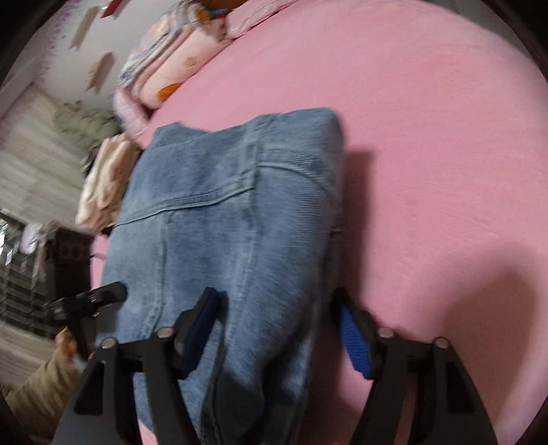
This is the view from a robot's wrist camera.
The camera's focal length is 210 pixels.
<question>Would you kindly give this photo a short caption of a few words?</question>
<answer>Folded denim on a pink surface</answer>
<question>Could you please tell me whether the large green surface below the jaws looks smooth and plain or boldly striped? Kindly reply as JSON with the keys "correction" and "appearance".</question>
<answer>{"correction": "The large surface is pink, not green.", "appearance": "plain"}</answer>
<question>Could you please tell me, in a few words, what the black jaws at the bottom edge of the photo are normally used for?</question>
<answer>Gripping and lifting objects</answer>
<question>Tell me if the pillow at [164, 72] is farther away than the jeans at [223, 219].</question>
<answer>yes</answer>
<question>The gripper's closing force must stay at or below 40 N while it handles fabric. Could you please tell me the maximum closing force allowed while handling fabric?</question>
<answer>The maximum closing force allowed is 40 N.</answer>
